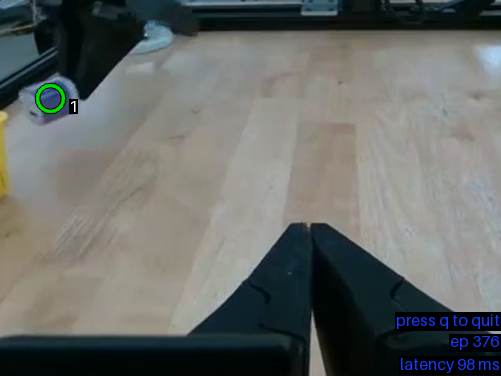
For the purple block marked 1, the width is 4.6 cm.
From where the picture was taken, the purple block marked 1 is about 37.2 cm away.
